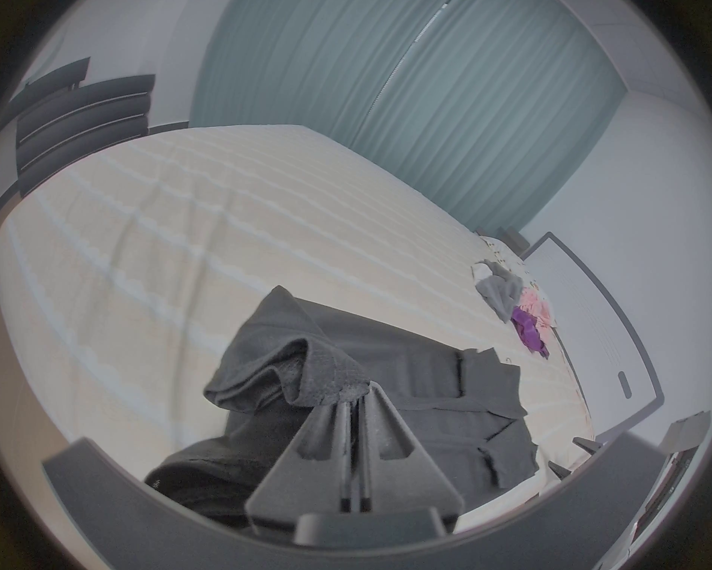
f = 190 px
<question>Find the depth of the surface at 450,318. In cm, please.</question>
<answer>Its depth is about 34.8 centimetres.</answer>
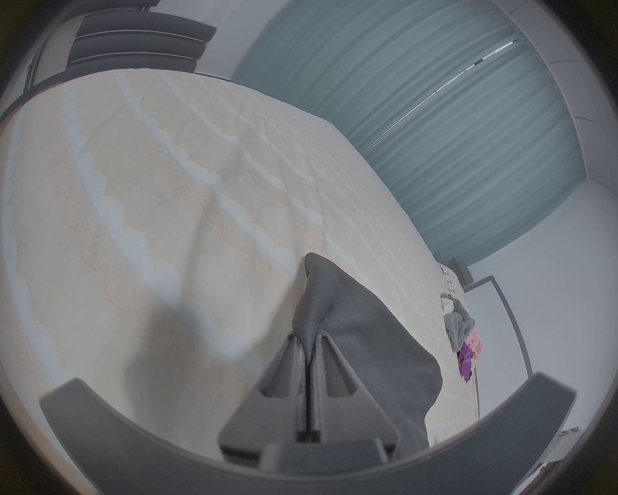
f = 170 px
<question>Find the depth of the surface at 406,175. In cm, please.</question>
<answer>Its depth is about 127.0 centimetres.</answer>
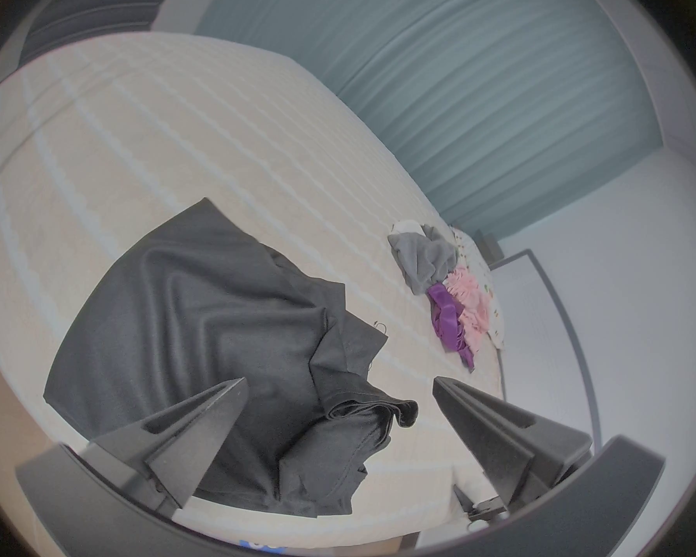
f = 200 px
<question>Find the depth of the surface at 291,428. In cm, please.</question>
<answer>Its depth is about 14.3 centimetres.</answer>
